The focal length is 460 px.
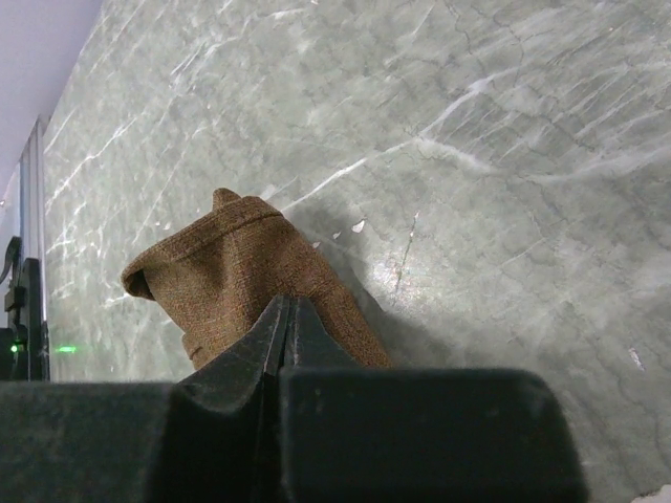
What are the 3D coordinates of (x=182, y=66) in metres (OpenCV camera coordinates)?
(-0.096, -0.116, 0.279)

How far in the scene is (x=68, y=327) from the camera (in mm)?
350

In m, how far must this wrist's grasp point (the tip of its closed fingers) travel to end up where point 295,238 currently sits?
0.026

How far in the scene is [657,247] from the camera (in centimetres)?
10.2

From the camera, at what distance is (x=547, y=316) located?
0.114 m

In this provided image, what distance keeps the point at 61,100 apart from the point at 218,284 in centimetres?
45.3

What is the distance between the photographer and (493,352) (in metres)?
0.122

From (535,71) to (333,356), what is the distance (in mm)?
96

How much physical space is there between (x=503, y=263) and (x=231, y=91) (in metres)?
0.171

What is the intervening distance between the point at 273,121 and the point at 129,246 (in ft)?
0.490

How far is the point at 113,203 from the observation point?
0.324 m

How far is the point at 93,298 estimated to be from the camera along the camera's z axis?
12.68 inches

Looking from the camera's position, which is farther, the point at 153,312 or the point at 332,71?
the point at 153,312

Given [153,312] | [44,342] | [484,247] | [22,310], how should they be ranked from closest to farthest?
1. [484,247]
2. [153,312]
3. [44,342]
4. [22,310]

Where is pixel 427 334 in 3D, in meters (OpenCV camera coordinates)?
(0.027, 0.025, 0.136)

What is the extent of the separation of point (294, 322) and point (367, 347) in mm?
32

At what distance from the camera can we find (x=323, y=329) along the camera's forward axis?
10.9cm

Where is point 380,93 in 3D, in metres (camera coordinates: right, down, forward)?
(0.016, -0.056, 0.163)

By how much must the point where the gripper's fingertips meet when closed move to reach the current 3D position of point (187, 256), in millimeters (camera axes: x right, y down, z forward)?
(-38, -16, 7)

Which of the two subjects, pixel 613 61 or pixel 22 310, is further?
pixel 22 310

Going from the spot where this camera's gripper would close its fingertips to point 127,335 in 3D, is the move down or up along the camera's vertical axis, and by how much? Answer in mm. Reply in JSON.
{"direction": "down", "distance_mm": 34}

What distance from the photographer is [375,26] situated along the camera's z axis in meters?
0.170

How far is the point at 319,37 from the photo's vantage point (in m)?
0.192

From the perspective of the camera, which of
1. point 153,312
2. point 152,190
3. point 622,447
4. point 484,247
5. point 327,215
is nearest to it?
point 622,447

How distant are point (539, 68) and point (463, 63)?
2.4cm

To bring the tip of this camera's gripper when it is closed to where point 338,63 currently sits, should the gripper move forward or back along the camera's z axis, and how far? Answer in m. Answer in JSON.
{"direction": "forward", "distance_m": 0.033}

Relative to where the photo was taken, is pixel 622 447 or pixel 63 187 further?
pixel 63 187
